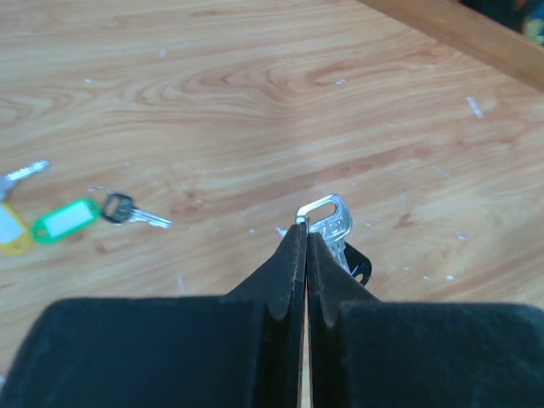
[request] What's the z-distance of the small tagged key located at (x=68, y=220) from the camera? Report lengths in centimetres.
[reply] 27.6 cm.
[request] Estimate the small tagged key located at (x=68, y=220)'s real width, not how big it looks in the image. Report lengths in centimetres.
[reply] 2.2 cm.
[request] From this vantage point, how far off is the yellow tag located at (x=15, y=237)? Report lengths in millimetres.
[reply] 267 mm.
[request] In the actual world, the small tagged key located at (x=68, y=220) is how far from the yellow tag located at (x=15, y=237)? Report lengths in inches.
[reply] 1.4 in.
